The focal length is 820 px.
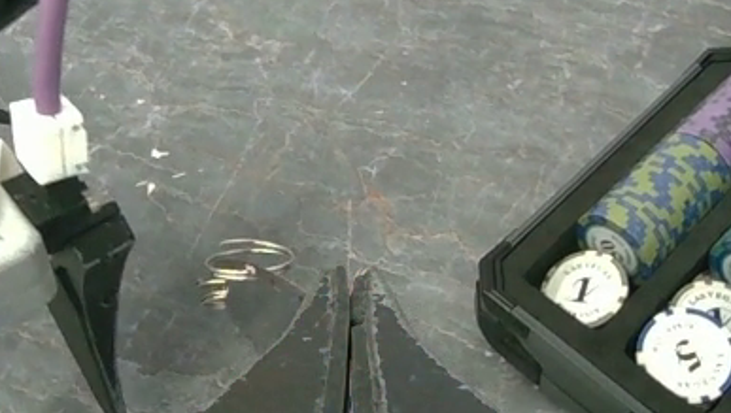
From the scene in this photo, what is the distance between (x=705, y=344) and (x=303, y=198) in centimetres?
22.3

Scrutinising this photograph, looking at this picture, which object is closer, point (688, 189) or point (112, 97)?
point (688, 189)

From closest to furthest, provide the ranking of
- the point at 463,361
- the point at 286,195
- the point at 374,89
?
the point at 463,361, the point at 286,195, the point at 374,89

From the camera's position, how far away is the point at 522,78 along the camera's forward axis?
500 mm

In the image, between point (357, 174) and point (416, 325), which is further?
point (357, 174)

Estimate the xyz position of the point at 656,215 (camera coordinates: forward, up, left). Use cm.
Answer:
(35.5, -0.4, -12.6)

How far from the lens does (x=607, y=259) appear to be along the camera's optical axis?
14.49 inches

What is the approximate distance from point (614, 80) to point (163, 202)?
10.95 inches

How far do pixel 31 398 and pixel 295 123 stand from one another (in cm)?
21.1

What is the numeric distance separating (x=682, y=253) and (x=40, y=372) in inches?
12.35

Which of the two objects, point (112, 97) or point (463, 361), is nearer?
point (463, 361)

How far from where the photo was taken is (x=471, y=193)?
453 mm

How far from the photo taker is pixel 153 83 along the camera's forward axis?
0.519m

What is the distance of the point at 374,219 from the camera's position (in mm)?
448

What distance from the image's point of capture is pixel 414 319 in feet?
1.355

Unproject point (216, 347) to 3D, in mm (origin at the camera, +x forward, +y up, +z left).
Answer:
(411, -71, 75)

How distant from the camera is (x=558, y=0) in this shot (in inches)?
21.12

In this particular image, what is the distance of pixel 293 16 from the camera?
54.6 centimetres

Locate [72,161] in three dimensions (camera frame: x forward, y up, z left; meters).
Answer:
(0.235, 0.013, 0.084)

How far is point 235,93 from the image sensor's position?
1.671ft

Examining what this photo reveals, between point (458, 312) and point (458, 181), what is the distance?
0.081 m

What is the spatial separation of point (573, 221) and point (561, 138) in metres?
0.109

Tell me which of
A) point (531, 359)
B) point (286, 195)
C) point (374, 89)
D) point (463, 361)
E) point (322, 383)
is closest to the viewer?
point (322, 383)
